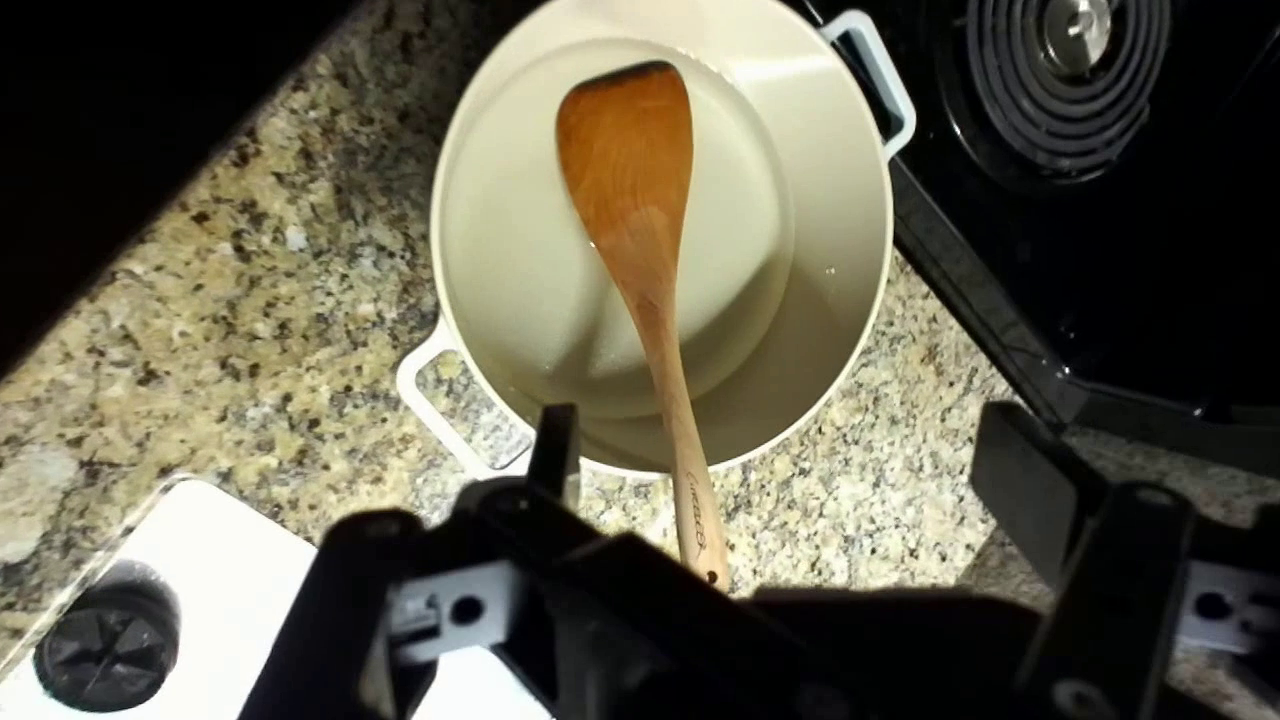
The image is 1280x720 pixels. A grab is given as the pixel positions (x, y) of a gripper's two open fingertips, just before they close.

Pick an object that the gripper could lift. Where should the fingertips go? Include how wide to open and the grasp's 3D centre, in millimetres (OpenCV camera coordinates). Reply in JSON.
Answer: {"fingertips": [[605, 292], [686, 303]], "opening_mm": 50, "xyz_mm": [1, -36, 416]}

